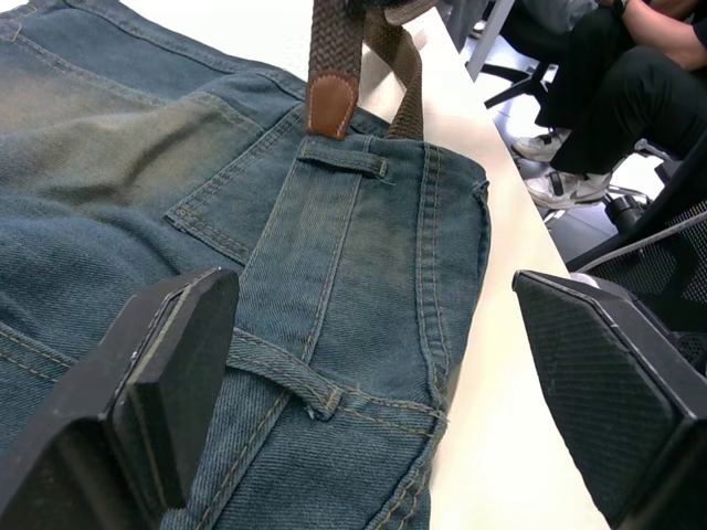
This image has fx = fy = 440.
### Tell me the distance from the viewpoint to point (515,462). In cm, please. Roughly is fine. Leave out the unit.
17

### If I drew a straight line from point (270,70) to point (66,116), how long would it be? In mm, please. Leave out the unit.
124

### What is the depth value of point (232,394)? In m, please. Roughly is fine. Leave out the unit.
0.15

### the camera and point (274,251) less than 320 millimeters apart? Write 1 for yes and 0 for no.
1

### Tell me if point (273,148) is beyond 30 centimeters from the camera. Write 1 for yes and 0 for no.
0

